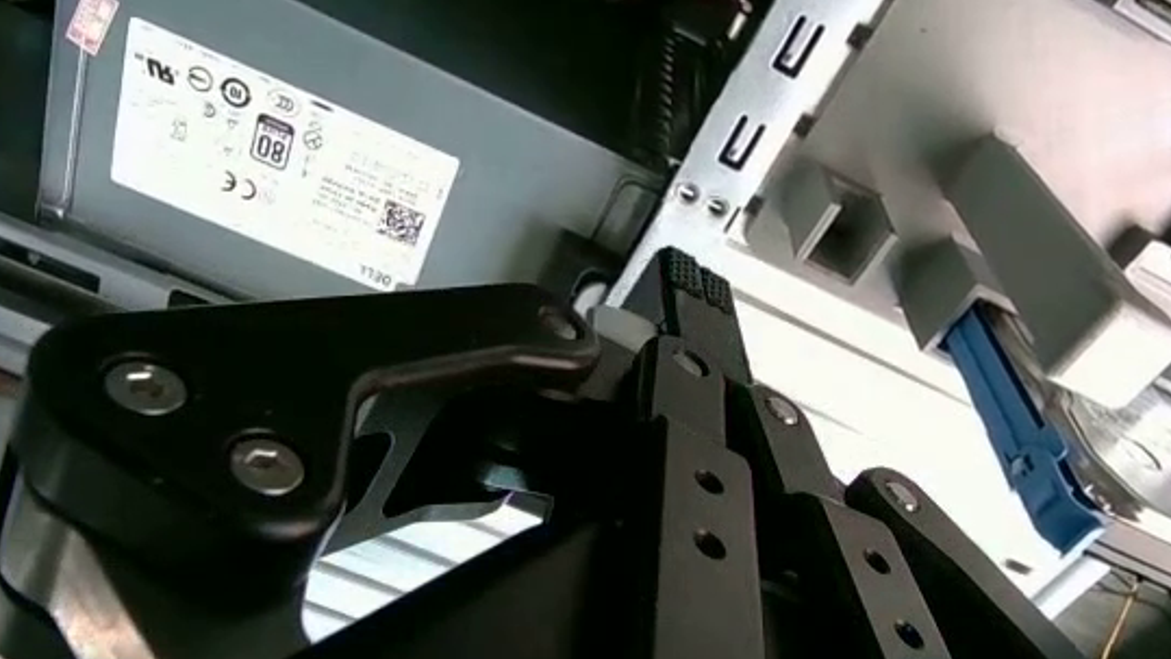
The white sticker at [224, 142] — real length (m)? -> Probably 0.077 m.
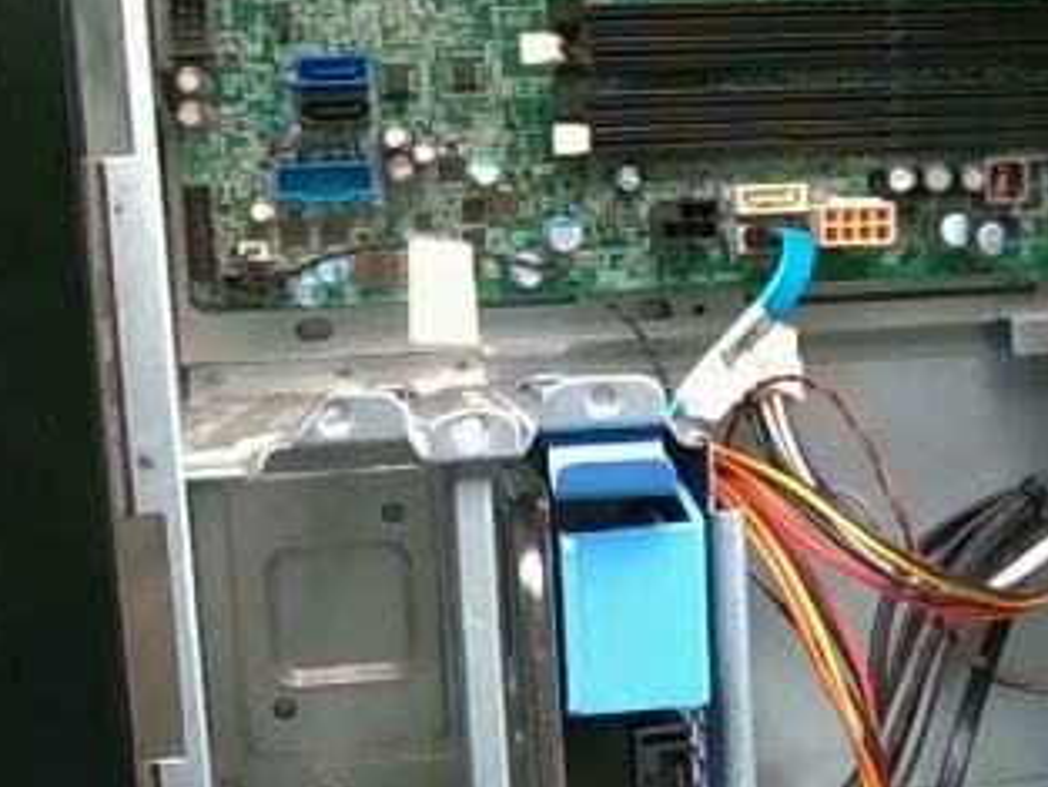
The blue bracket at [631, 534] — real length (m)? -> Probably 0.040 m.
